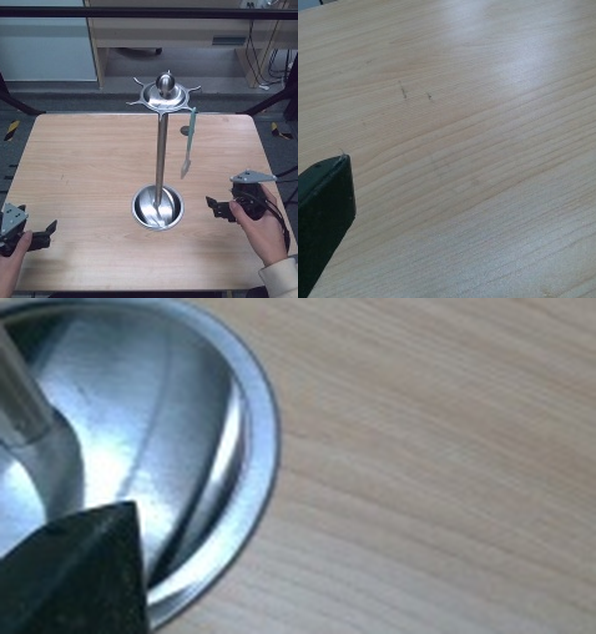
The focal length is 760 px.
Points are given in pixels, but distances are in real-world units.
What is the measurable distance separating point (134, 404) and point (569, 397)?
0.144 meters

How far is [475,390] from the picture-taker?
252 millimetres

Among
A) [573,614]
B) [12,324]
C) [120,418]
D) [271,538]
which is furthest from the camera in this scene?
[12,324]

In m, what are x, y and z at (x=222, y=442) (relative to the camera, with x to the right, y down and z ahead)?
(-0.023, -0.007, 0.248)

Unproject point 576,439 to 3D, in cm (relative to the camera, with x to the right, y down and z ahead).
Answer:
(9.0, -0.8, 23.6)

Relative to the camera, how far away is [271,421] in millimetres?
250

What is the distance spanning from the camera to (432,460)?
238 millimetres

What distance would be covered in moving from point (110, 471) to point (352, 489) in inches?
2.99

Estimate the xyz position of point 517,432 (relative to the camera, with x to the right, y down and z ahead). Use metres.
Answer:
(0.071, -0.011, 0.240)

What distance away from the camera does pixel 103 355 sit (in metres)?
0.274

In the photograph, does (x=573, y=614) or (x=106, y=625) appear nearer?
(x=106, y=625)

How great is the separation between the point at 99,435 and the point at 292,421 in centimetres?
6.2

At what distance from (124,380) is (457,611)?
0.136m

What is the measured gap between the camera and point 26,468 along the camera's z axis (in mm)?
245

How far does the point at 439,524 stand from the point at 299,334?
3.57 inches

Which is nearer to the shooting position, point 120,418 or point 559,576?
point 559,576

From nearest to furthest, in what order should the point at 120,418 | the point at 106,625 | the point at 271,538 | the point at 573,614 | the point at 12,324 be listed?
1. the point at 106,625
2. the point at 573,614
3. the point at 271,538
4. the point at 120,418
5. the point at 12,324

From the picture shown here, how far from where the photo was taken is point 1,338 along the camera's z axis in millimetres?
212

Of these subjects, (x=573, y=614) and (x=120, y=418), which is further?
(x=120, y=418)

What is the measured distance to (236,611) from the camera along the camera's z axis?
0.219 meters

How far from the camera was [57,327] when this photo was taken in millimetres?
284

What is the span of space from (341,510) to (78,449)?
0.086 m

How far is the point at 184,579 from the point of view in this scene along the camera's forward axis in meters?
0.225
